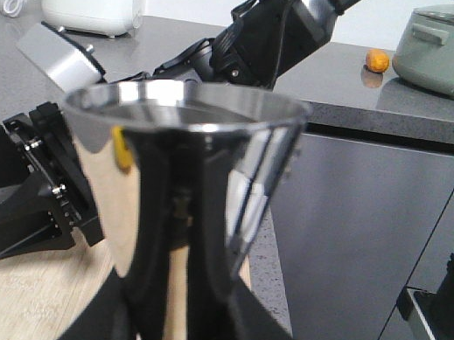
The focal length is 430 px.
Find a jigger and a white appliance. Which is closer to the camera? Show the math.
Jigger: pixel (183, 161), depth: about 6.3 cm
White appliance: pixel (102, 5), depth: about 89.0 cm
Depths: 6.3 < 89.0
Closer: jigger
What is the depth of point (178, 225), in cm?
6.9
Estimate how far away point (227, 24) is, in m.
1.235
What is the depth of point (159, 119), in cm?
10.6
